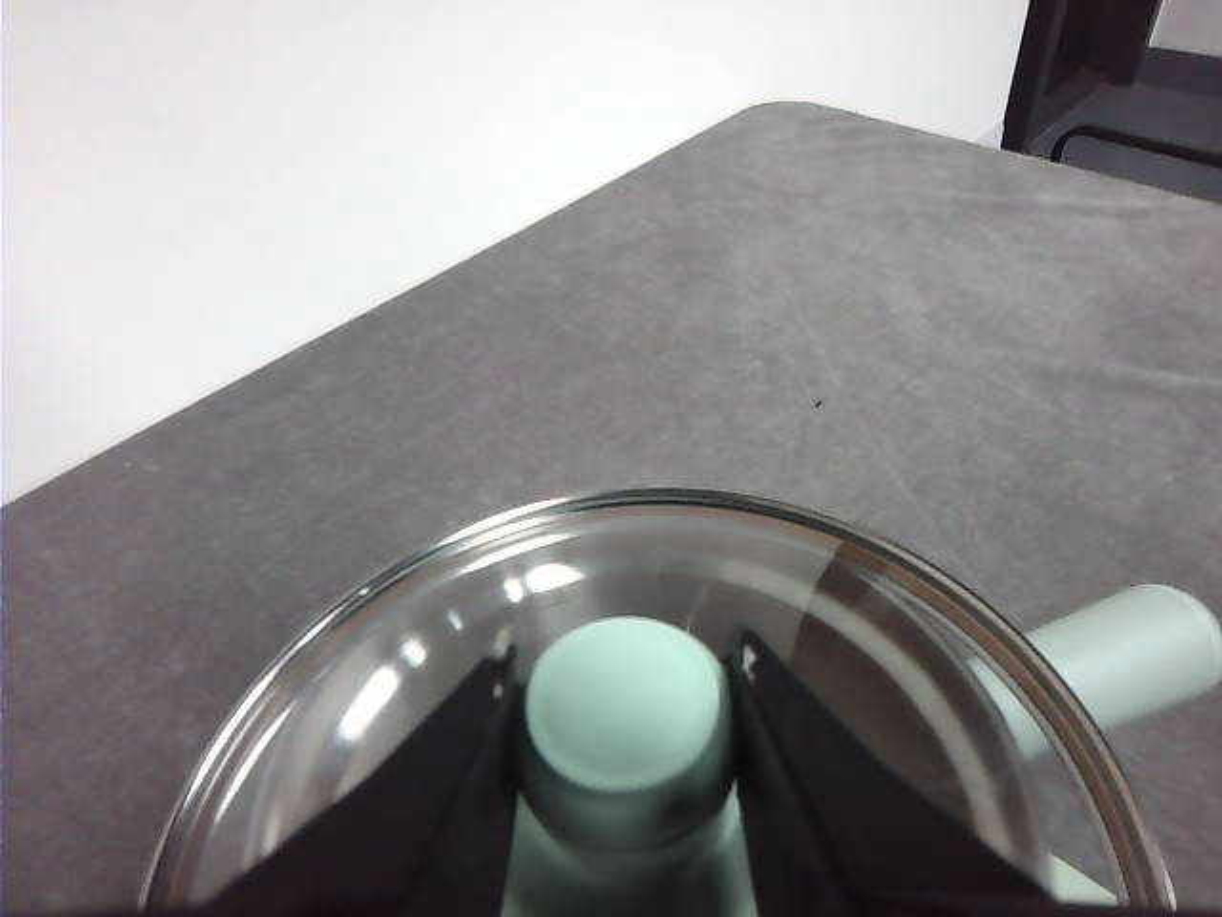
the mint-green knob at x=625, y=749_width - 0.024 m
